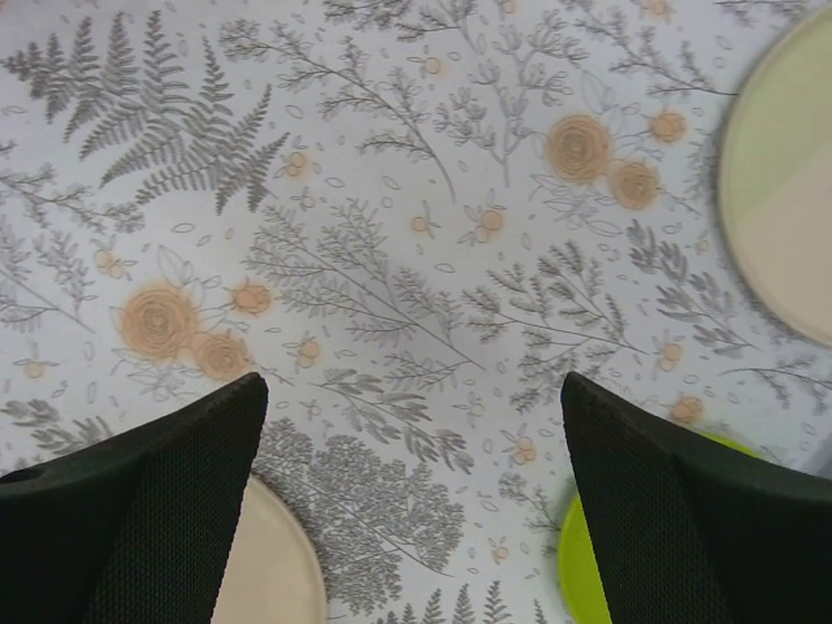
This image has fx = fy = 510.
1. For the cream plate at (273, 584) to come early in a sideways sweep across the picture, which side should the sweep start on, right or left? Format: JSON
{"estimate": "left"}
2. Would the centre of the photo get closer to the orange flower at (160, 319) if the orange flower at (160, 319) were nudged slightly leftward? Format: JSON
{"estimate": "no"}
